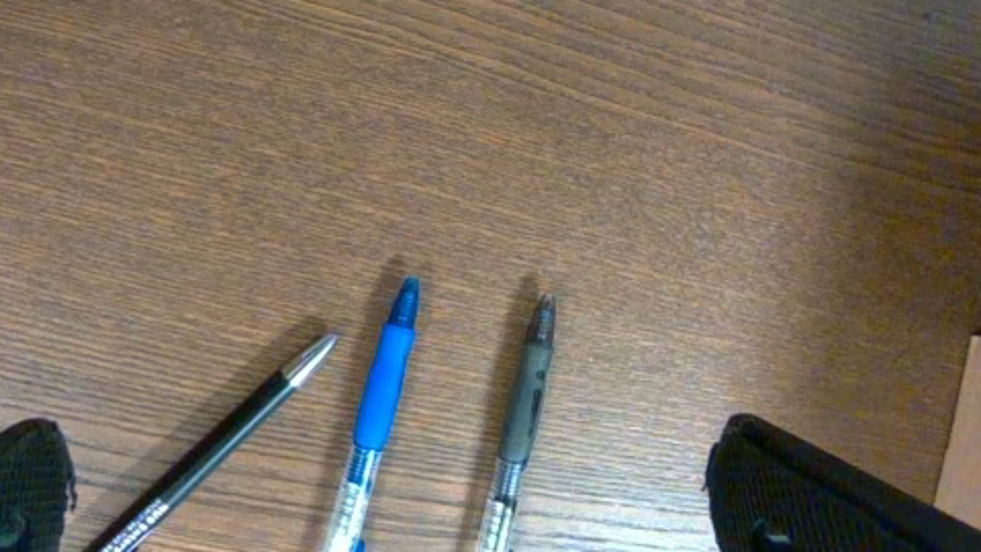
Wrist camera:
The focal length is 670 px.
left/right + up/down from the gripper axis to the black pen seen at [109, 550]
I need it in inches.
left: 3.6 in, down: 4.4 in
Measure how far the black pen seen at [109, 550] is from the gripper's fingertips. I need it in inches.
6.3 in
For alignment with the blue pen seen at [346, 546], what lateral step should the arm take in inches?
left: 0.7 in
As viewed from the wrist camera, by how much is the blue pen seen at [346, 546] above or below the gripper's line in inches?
down: 4.7 in
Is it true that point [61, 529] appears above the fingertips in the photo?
no
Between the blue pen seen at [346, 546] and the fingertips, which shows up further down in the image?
the blue pen seen at [346, 546]
